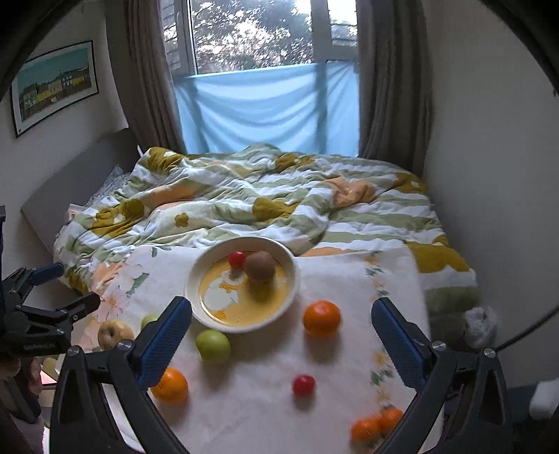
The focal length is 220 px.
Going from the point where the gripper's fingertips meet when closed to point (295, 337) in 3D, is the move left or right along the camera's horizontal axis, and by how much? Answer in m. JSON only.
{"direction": "right", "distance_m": 0.023}

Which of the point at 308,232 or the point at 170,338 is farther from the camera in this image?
the point at 308,232

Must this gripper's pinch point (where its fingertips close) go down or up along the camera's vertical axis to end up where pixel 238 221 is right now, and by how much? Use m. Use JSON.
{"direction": "up", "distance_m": 0.101}

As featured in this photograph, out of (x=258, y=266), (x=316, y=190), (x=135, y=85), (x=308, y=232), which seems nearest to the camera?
(x=258, y=266)

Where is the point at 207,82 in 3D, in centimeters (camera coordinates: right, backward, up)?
(-52.2, -117.6, 112.6)

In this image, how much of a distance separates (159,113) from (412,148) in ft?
5.75

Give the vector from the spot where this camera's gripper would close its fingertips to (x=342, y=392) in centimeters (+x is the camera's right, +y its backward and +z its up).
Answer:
(8.3, -9.8, -17.3)

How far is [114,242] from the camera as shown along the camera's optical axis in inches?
30.74

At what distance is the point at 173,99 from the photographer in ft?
3.69

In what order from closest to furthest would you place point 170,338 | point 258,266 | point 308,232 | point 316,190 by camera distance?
point 170,338 < point 258,266 < point 308,232 < point 316,190

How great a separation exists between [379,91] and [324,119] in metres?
0.45

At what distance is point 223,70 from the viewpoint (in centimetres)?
112.1

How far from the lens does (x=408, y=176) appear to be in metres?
0.97

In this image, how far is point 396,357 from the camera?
0.238 feet

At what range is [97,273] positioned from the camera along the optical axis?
0.66 meters

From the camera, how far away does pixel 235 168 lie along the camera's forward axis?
105.1 centimetres

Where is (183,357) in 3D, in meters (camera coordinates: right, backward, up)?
(-0.152, -0.277, -0.188)

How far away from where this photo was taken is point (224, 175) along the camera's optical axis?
981 mm

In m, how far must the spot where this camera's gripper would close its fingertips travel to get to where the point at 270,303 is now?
0.22

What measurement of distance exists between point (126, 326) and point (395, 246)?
2.275 ft

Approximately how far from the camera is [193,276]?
0.37 m

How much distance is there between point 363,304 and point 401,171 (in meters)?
1.01

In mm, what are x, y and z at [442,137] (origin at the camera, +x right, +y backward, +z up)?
(859, -798, 537)

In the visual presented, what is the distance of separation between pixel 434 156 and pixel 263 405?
1.33 meters

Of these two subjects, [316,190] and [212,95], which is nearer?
[316,190]

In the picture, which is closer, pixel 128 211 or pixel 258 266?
pixel 258 266

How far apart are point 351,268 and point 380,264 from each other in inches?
2.42
